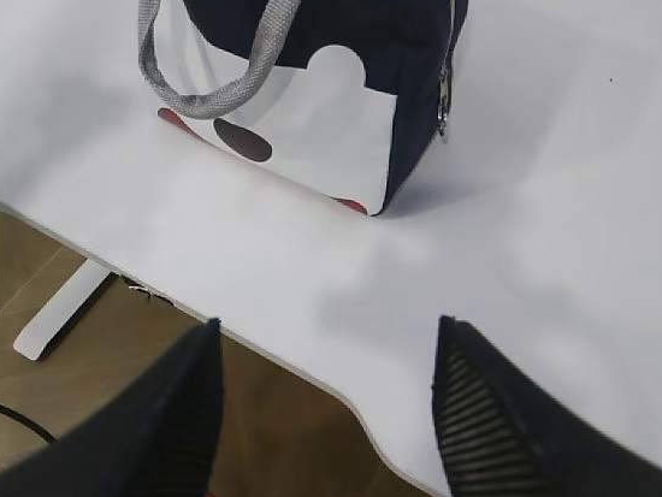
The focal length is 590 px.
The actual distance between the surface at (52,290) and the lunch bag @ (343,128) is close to 116.8 cm.
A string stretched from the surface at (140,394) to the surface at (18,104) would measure 53.0 cm.
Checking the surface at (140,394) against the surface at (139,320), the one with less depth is the surface at (140,394).
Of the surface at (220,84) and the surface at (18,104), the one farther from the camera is the surface at (18,104).
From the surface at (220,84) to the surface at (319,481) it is 94.3 cm.
